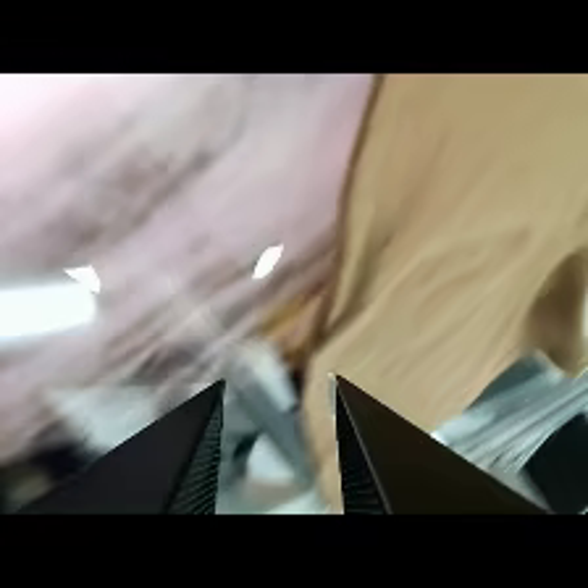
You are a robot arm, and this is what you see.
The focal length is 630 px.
Question: Does pixel <563, 426> or pixel <471, 450> sit farther from the camera?
Answer: Pixel <563, 426>.

Question: depth from camera for pixel <542, 458>
Answer: ~0.667 m.

Question: ok so pixel <565, 476> and pixel <534, 410>, which one is further away from the camera in this shot
Answer: Pixel <565, 476>.

Question: Does pixel <492, 444> lie beyond 0.3 m of the camera? Write 1 for yes and 0 for no.
Answer: 1

